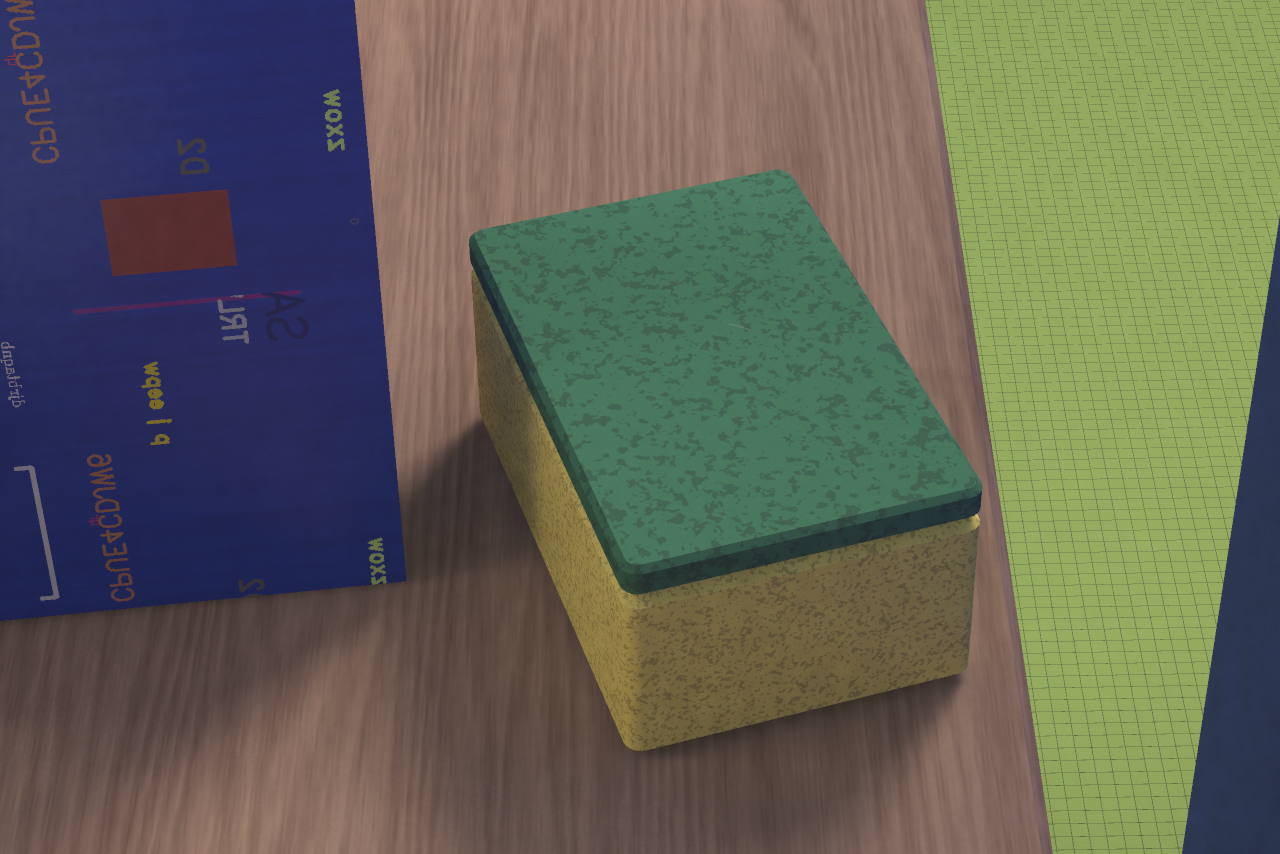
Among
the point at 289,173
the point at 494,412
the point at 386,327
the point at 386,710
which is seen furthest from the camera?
the point at 386,327

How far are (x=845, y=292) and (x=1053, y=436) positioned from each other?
4.866 feet

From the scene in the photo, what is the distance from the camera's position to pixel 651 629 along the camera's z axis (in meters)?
0.448

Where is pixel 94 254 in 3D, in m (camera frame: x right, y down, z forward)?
(-0.081, -0.025, 0.445)

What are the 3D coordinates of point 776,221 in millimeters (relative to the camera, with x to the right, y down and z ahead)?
(23, -34, 503)

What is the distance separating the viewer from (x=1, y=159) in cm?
43.2

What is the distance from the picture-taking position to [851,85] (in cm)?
60.5

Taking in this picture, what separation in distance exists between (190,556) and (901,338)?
0.451 ft

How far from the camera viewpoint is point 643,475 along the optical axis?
0.455m

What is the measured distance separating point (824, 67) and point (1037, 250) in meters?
1.513

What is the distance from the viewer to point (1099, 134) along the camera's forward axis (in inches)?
86.92

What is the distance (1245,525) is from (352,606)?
31.89 inches

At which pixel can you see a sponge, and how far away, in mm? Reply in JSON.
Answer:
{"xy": [722, 458], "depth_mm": 458}

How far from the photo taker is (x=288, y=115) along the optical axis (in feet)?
1.423

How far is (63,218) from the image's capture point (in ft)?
1.445

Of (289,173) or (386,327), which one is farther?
(386,327)

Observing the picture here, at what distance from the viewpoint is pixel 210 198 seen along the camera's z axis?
441 millimetres

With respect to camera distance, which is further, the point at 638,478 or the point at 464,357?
the point at 464,357
